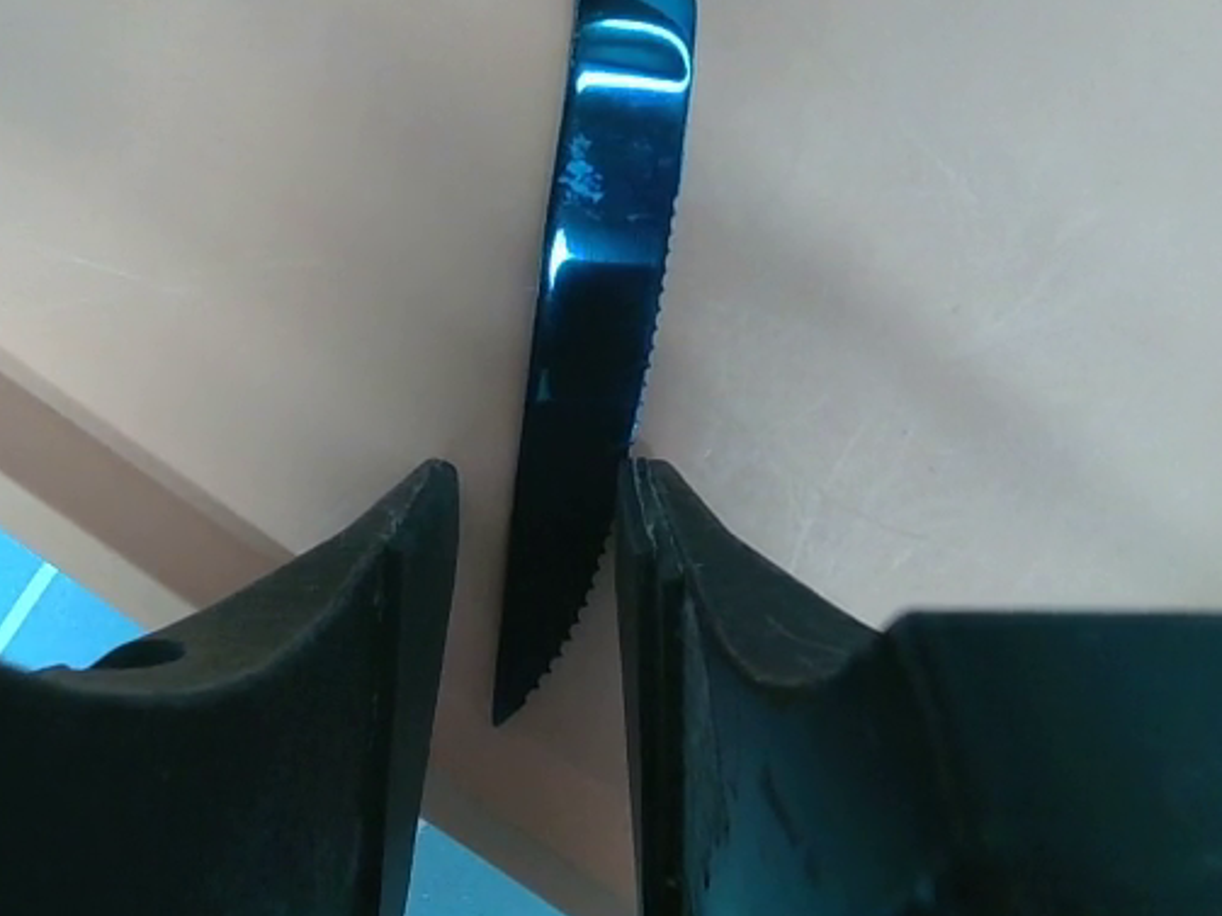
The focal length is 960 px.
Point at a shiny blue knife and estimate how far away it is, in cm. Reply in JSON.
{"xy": [630, 54], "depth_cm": 14.9}
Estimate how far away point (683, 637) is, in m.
0.08
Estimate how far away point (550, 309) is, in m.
0.15
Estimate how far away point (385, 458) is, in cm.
15.5
